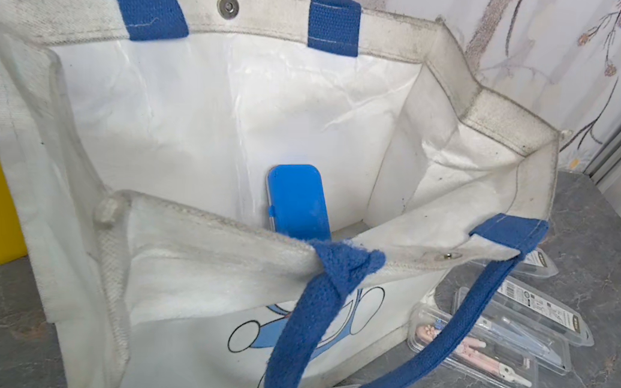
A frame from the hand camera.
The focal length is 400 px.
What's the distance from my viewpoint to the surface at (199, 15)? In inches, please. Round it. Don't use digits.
eleven inches
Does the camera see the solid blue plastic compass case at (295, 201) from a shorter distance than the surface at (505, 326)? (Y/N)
Y
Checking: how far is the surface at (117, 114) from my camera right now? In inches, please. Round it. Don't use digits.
nine inches
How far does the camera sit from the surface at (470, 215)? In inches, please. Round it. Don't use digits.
ten inches
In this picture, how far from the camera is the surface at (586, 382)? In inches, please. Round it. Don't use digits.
fifteen inches
